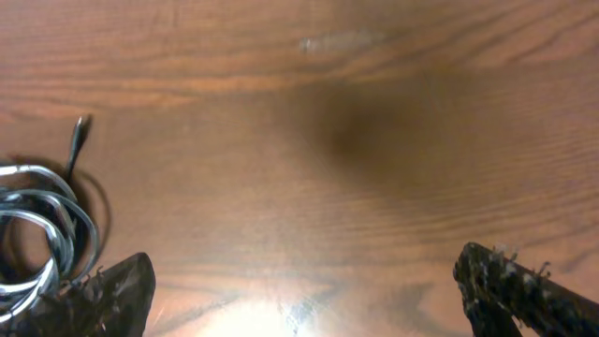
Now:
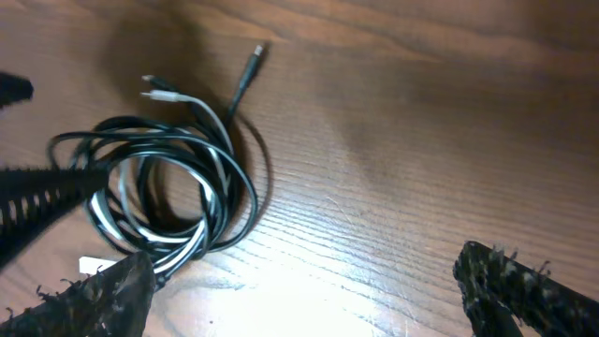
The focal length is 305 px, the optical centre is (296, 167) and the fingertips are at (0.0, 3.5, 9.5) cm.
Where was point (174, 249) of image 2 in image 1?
[26, 293]
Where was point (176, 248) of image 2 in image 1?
[27, 292]
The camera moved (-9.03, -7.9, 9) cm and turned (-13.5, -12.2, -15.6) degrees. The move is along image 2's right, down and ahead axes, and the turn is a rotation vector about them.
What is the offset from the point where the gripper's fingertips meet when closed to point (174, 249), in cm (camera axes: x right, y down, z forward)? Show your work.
Same point in image 1: (26, 293)
Lens distortion: small
Without the rotation = (26, 293) rotated by (13.5, 12.2, 15.6) degrees = (121, 150)
Disparity in y = 150 - 249 = -99 px
Pixels from centre = 150 - 167 = -17 px
Depth = (focal length * move down - pixels from centre * move ahead) / disparity = (305 * (-7.9) - (-17) * 9) / (-99) = (-2409.5 - (-153)) / (-99) = -2256.5 / (-99) = 22.8 cm
Right of the camera = (x - centre x) * depth / focal length = (174 - 296) * 22.8 / 305 = -9.1 cm
Down from the camera = (y - centre y) * depth / focal length = (249 - 167) * 22.8 / 305 = 6.1 cm
From the fingertips = (right, down, depth) - fingertips = (-9.1, 6.1, 22.8) - (0.0, 3.5, 9.5) = (-9.1, 2.6, 13.3) cm
Between the fingers? no
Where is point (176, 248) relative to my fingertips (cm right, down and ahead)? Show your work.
Same point in image 1: (27, 292)
Lens distortion: small
Without the rotation = (27, 292) rotated by (13.5, 12.2, 15.6) degrees = (122, 149)
Disparity in y = 149 - 248 = -99 px
Pixels from centre = 149 - 167 = -18 px
Depth = (focal length * move down - pixels from centre * move ahead) / disparity = (305 * (-7.9) - (-18) * 9) / (-99) = (-2409.5 - (-162)) / (-99) = -2247.5 / (-99) = 22.7 cm
Right of the camera = (x - centre x) * depth / focal length = (176 - 296) * 22.7 / 305 = -8.9 cm
Down from the camera = (y - centre y) * depth / focal length = (248 - 167) * 22.7 / 305 = 6.0 cm
From the fingertips = (right, down, depth) - fingertips = (-8.9, 6.0, 22.7) - (0.0, 3.5, 9.5) = (-8.9, 2.5, 13.2) cm
Between the fingers? no
